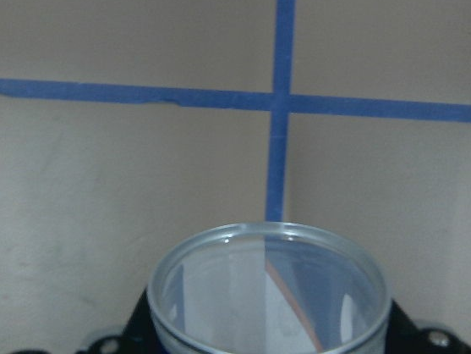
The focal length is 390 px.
**Compute the distance along the gripper's forward axis from the finger tips to the bucket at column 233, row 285.**
19 mm

**does the gripper need to shift right to line up with the bucket**
no

